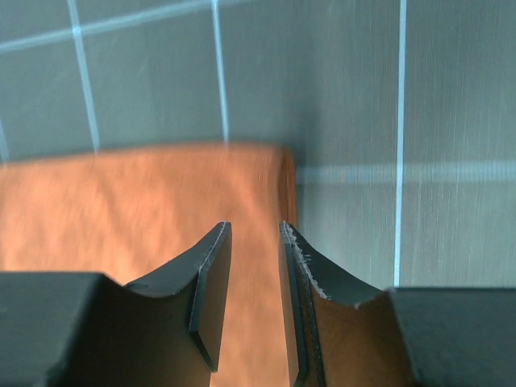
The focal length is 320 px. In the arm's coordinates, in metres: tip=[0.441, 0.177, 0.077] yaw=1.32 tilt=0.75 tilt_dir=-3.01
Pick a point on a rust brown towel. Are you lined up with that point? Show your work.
Rust brown towel: pixel (117, 213)
Going straight down, the gripper lands at: (283, 206)
Gap right in the picture ≈ -0.136 m
Gap up in the picture ≈ -0.018 m
Picture right, in the arm's axes = (cos(yaw), sin(yaw)) = (cos(1.32), sin(1.32)) = (0.248, 0.969)
Picture up, in the arm's axes = (-sin(yaw), cos(yaw)) = (-0.969, 0.248)
Move = gap right · picture right + gap up · picture up = -0.136 · (0.248, 0.969) + (-0.018) · (-0.969, 0.248) = (-0.016, -0.136) m
Goal = tip + move = (0.441, 0.177) + (-0.016, -0.136) = (0.425, 0.041) m
Length of the move = √((-0.016)² + (-0.136)²) = 0.137 m
Lined up (within 0.02 m)? 0.137 ≥ 0.02, so no
